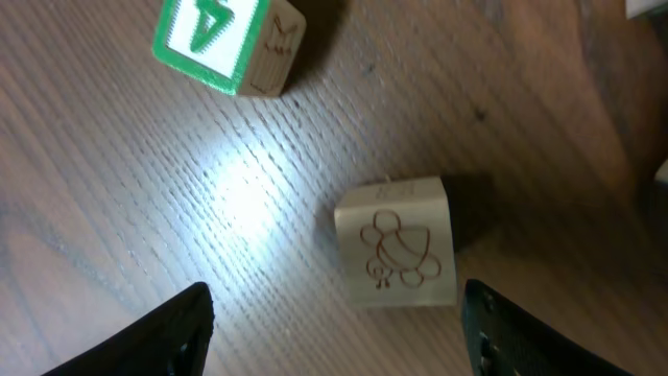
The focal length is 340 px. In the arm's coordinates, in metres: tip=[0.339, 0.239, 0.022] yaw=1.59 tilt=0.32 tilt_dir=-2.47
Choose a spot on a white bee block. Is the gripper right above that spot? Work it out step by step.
White bee block: pixel (392, 214)
Where the gripper would land: (349, 264)
Error right in the image ≈ 0.017 m
Error up in the image ≈ 0.028 m
Image right, in the arm's axes = (cos(yaw), sin(yaw)) = (cos(1.59), sin(1.59)) = (-0.019, 1.000)
Image up, in the arm's axes = (-sin(yaw), cos(yaw)) = (-1.000, -0.019)
Move = error right × image right + error up × image up = 0.017 × (-0.019, 1.000) + 0.028 × (-1.000, -0.019) = (-0.028, 0.016) m
Target = tip + move = (0.339, 0.239) + (-0.028, 0.016) = (0.311, 0.255) m
Distance to move = √((-0.028)² + 0.016²) = 0.032 m
Lined up (within 0.02 m)? 0.032 ≥ 0.02, so no
